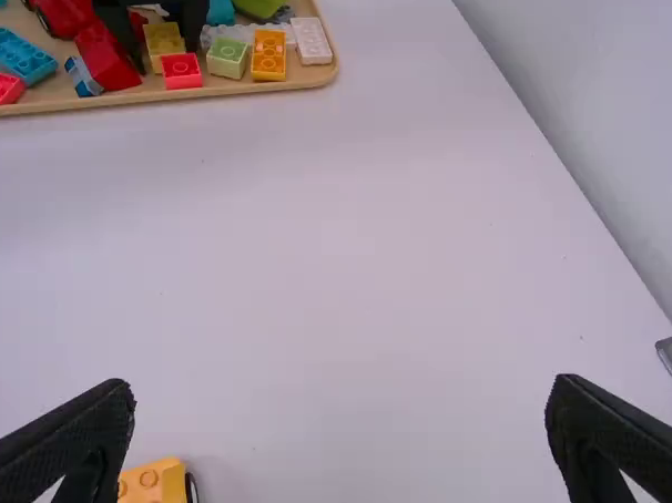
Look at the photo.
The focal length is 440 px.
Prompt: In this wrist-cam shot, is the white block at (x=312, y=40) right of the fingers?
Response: nope

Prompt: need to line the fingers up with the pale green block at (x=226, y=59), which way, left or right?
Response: left

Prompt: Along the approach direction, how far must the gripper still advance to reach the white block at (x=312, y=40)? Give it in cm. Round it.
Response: ~43 cm

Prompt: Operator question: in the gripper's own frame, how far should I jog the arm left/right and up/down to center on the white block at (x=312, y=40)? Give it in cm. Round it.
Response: 3 cm left and 7 cm up

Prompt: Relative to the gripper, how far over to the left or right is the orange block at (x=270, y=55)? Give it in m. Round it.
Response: 0.07 m left

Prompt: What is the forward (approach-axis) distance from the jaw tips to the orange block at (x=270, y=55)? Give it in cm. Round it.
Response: ~38 cm

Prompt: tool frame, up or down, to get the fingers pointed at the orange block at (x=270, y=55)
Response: up

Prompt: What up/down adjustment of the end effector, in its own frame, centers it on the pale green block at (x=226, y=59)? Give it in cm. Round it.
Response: 5 cm up

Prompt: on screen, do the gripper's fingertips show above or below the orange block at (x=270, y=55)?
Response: below

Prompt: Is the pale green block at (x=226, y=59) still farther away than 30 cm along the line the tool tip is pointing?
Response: yep

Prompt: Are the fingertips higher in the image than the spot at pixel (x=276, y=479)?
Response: yep

